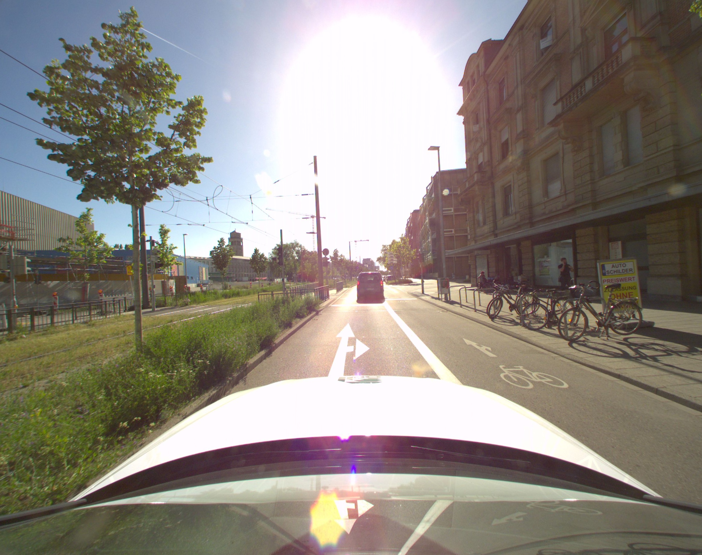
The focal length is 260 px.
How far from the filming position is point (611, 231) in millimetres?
11612

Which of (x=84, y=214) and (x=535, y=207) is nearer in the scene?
(x=535, y=207)

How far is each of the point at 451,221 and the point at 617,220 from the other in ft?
140

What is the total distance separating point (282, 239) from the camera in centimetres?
1590

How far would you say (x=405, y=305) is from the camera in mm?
13468

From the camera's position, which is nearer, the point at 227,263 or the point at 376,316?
the point at 376,316

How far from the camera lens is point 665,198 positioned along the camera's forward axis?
7.75 metres

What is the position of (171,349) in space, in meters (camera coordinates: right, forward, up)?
(-2.79, 3.97, -1.10)

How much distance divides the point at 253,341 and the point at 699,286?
13.9m

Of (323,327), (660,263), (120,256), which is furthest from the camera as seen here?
(120,256)

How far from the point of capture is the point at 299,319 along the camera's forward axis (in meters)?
9.23

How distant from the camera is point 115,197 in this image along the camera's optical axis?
14.3 feet

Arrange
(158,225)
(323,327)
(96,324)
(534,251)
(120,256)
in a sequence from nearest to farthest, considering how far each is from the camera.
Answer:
(323,327) < (96,324) < (534,251) < (158,225) < (120,256)

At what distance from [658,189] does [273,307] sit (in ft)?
47.7

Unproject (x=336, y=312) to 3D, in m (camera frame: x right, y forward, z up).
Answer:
(-0.84, 11.29, -1.56)

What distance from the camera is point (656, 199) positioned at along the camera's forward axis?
26.1 feet

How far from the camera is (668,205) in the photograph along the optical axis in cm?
835

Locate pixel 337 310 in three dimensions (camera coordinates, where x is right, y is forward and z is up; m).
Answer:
(-0.83, 12.06, -1.54)

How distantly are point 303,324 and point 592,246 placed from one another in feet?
43.6

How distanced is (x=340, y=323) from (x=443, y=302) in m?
7.49

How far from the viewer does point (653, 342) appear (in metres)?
4.88

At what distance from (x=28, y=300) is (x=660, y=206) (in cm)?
3484

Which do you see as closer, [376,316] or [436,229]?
[376,316]
